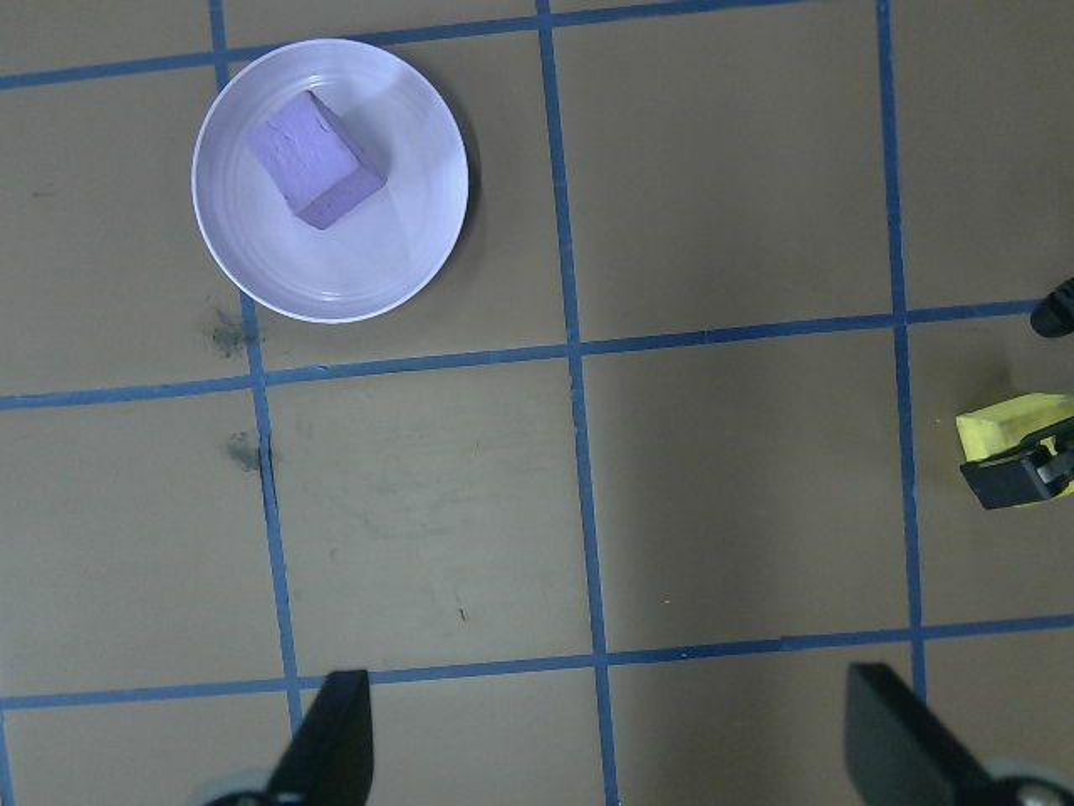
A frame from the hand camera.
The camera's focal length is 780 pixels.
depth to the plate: 58 cm
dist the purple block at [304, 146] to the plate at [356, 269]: 10 cm
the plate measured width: 20 cm
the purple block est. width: 8 cm
